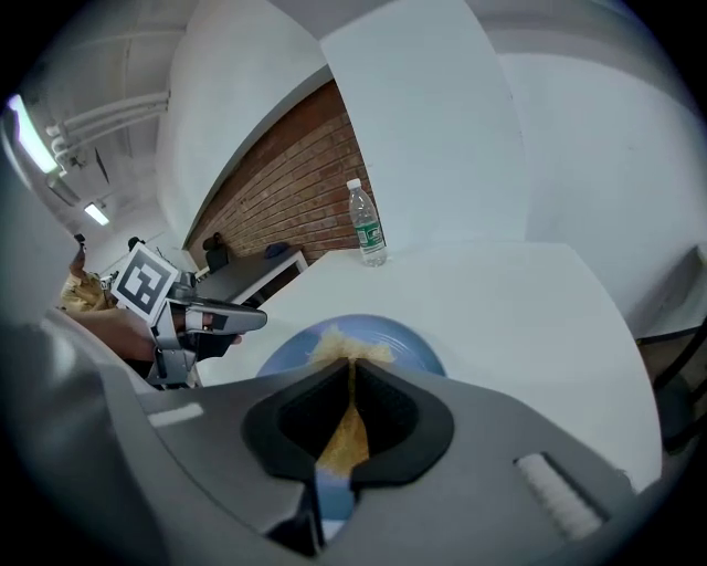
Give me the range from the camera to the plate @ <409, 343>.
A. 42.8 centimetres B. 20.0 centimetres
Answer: B
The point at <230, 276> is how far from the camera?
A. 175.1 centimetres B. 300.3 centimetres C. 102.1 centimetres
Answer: C
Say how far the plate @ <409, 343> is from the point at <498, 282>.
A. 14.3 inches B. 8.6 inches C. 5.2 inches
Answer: B
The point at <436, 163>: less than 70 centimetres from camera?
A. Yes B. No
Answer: A
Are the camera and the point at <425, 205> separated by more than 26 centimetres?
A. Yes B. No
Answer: A
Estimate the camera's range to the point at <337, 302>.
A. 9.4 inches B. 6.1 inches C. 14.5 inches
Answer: C
